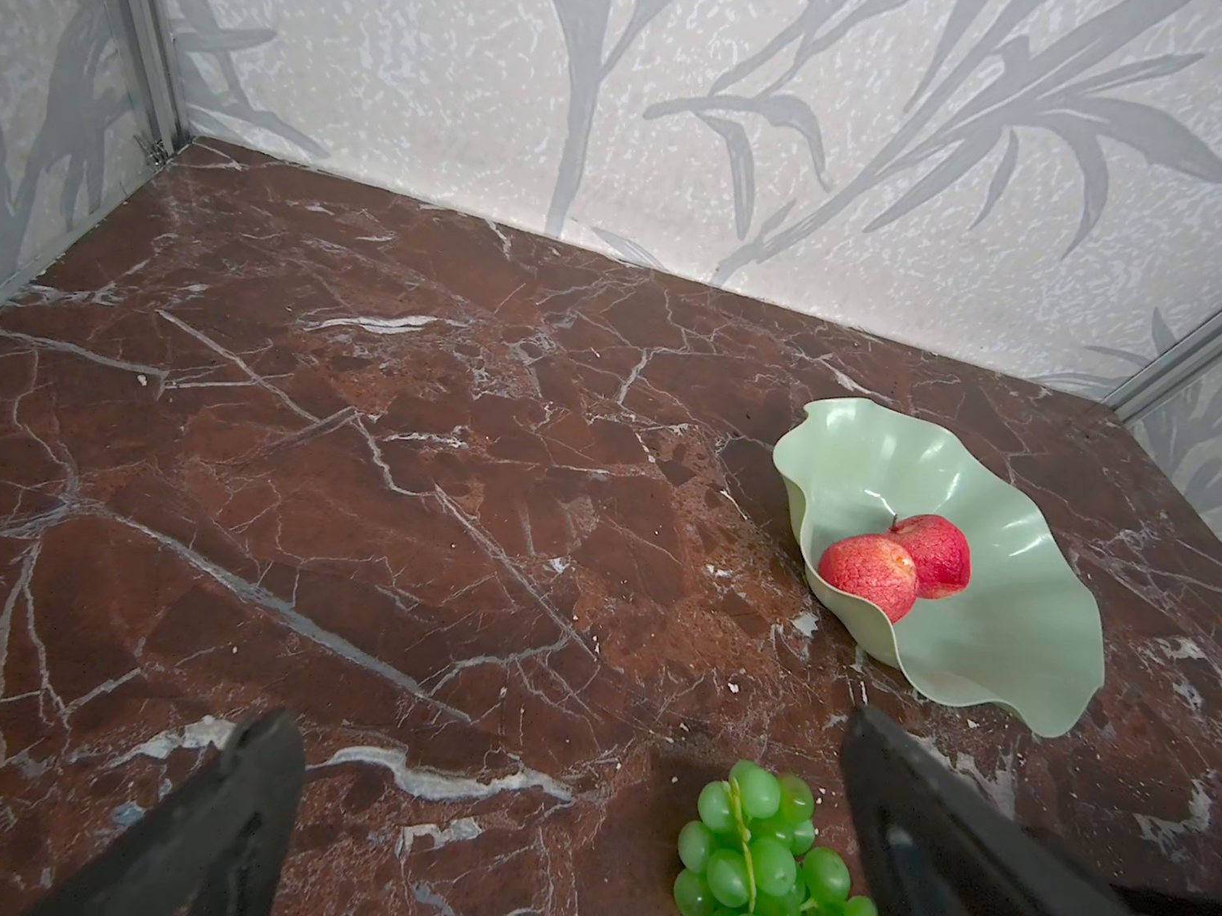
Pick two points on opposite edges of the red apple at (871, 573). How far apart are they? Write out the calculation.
Actual size: about 4.2 cm
Edges: (857, 596), (892, 540)
Apparent size = sqrt((892 - 857)^2 + (596 - 540)^2) = 66 px
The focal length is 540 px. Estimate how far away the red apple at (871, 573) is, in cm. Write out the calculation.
Distance = focal length * actual size / apparent size = 540 * 4.2 / 66 = 34.4 cm
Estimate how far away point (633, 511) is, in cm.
38.4
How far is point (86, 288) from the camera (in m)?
0.37
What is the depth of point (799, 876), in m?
0.23
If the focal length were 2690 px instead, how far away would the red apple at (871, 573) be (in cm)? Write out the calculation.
Distance = focal length * actual size / apparent size = 2690 * 4.2 / 66 = 171.2 cm
